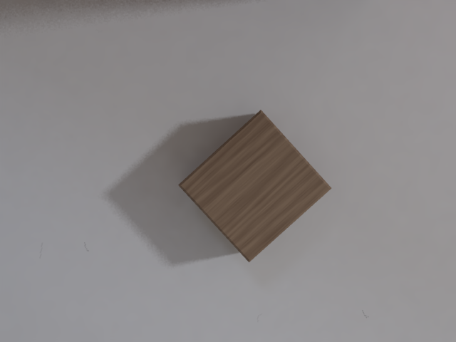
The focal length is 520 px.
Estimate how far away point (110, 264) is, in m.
0.23
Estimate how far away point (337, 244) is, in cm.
23.4
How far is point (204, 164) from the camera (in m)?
0.21
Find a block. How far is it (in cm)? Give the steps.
Pixel: (254, 186)
Edge pixels: (213, 223), (296, 148)
Apparent size = sqrt((296 - 213)**2 + (223 - 148)**2) = 112 px
True size ~ 4.4 cm
Distance from the camera = focal length * true size / apparent size = 520 * 4.4 / 112 = 20.4 cm
